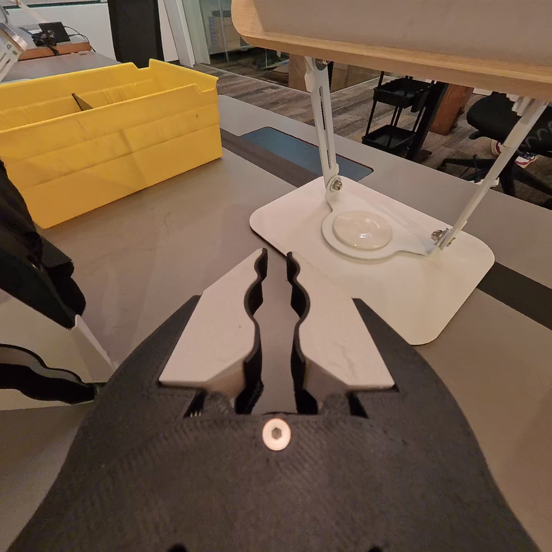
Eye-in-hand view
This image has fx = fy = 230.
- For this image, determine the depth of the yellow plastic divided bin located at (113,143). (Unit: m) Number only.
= 0.274
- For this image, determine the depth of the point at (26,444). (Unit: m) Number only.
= 0.148
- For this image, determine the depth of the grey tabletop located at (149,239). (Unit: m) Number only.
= 0.269
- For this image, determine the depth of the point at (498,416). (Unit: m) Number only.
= 0.150
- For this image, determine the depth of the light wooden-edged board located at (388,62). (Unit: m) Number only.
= 0.122
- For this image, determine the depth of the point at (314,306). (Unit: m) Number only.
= 0.091
